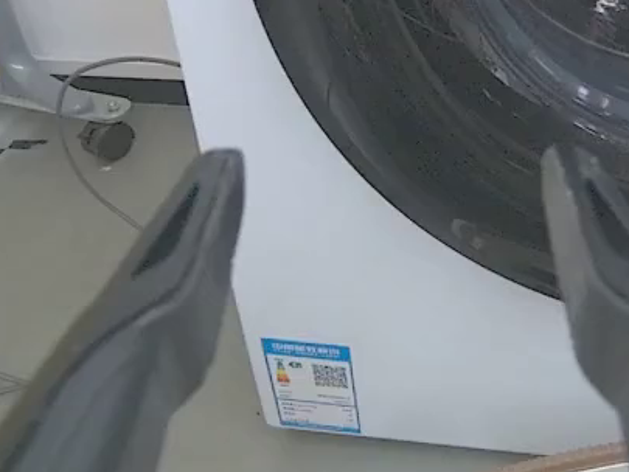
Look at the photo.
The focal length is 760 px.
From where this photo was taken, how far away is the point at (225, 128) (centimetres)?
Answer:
About 45.7 cm from the camera.
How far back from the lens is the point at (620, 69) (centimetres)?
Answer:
The point at (620, 69) sits about 41.1 cm away.
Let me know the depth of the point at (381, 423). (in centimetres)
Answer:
I'd estimate 62.1 cm.
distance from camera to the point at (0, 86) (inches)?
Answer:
42.9 in.
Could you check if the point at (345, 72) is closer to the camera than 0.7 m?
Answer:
yes
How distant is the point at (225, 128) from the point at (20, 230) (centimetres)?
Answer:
approx 59.9 cm
